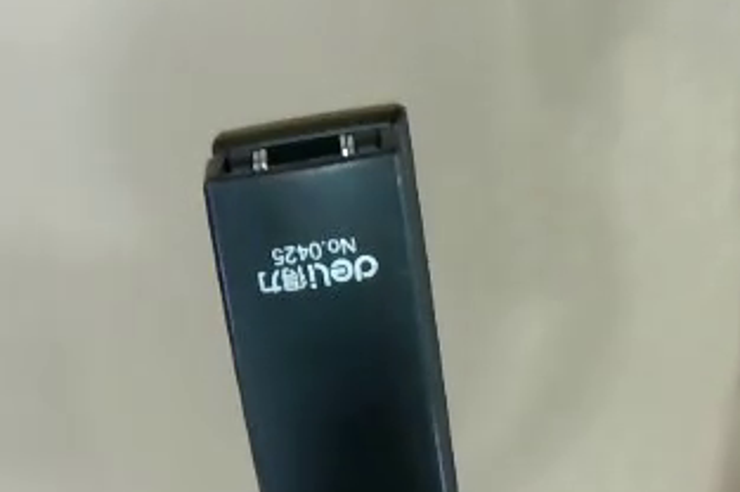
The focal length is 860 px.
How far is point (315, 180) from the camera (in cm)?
10.9
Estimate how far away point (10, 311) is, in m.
0.238
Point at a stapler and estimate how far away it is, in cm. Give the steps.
Pixel: (339, 455)
Edges: (257, 480), (449, 451)
Span in the image = √((449 - 257)² + (480 - 451)²) = 194 px
Real span ≈ 2.7 cm
Distance = focal length · real span / span in the image = 860 · 2.7 / 194 = 12.0 cm
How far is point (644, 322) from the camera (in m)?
0.252
